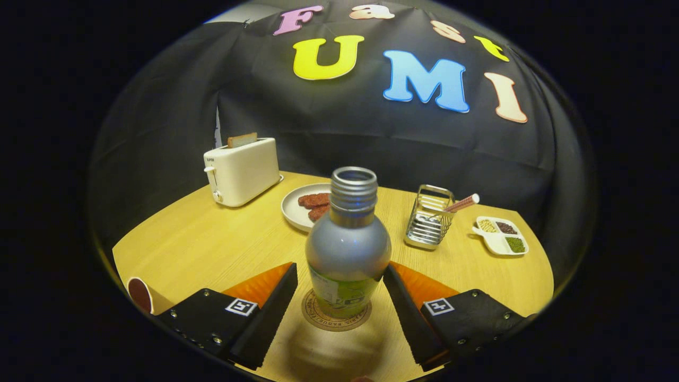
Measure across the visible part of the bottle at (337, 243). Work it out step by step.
Real size: about 5.3 cm
Endpoints: (305, 251), (387, 233)
Size in the image = sqrt((387 - 305)^2 + (251 - 233)^2) = 84 px
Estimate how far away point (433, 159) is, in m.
0.525
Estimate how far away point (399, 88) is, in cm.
45.5
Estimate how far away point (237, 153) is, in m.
0.364
